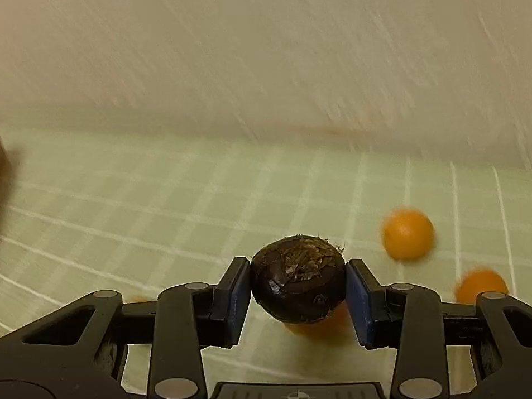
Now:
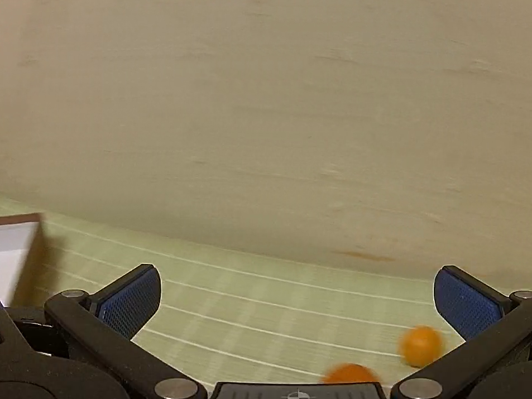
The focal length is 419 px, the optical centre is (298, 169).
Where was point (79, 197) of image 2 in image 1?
[38, 104]
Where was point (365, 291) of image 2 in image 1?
[341, 173]
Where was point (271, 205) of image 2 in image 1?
[232, 82]
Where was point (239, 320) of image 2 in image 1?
[194, 213]
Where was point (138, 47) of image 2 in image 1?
out of view
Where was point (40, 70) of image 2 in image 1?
out of view
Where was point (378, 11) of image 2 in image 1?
out of view
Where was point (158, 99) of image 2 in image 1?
out of view
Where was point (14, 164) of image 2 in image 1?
out of view
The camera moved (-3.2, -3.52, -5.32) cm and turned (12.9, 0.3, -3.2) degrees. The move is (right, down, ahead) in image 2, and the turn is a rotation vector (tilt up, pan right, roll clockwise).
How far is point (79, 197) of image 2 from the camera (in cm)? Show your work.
In image 1: (38, 104)
Lens distortion: too large to triangulate
Depth ~ 51.6 cm
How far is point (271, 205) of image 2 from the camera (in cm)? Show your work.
In image 1: (232, 82)
Lens distortion: small
Corrected for the turn = (232, 82) rotated by (-12.9, -0.3, 3.2) degrees = (233, 174)
Disparity in x = 233 - 271 = -38 px
Pixels from centre = 233 - 298 = -65 px
Depth = (focal length * move right - pixels from centre * move ahead) / disparity = (419 * (-3.2) - (-65) * (-5.32)) / (-38) = (-1340.8 - 345.8) / (-38) = -1686.6 / (-38) = 44.4 cm
